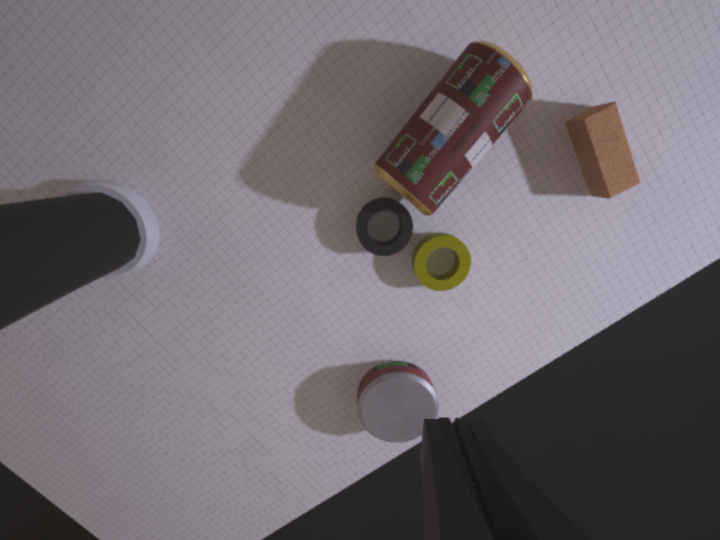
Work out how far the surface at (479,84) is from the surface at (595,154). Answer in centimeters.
12.6 cm
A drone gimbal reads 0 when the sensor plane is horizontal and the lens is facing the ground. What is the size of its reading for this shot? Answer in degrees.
14°
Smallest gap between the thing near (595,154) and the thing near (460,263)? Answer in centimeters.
12.3 cm
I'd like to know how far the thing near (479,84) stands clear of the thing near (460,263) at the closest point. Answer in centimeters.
2.5 cm
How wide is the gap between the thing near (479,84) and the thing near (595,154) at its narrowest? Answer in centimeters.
4.9 cm
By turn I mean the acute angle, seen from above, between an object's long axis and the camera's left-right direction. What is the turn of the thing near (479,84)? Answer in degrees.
50°
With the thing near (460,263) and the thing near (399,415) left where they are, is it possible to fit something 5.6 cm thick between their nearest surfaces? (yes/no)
yes
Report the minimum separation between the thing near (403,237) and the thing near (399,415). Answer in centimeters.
11.7 cm
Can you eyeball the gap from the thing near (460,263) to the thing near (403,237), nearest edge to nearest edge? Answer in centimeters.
1.2 cm
